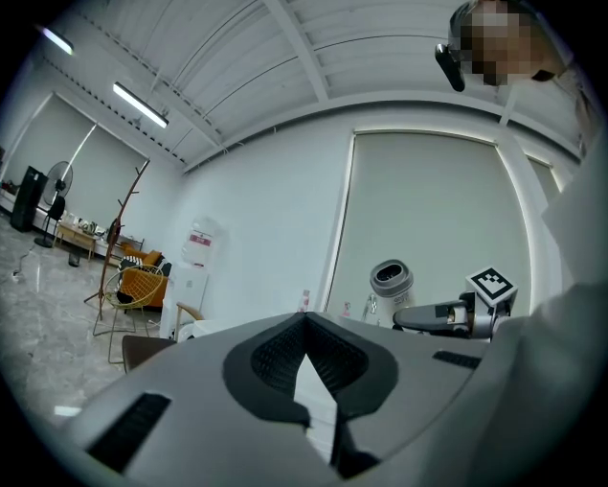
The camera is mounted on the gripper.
The estimated distance from the dryer @ (392, 284) to the point at (397, 237) is 82.0 cm.
Seen from the camera, the point at (221, 313) lies at a depth of 103.2 cm.
In this image, the depth of the dryer @ (392, 284) is roughly 19.0 cm.
In this photo, of the point at (188, 210) and the point at (397, 237), the one closer to the camera is the point at (397, 237).
Looking through the camera, the point at (323, 235) is about 88.8 cm away.
The range from the camera to the point at (178, 210) is 231.1 cm.
Going straight from the point at (182, 294) to the point at (323, 235) covers 129.3 cm.
The point at (410, 196) lies at roughly 88.2 cm from the camera.
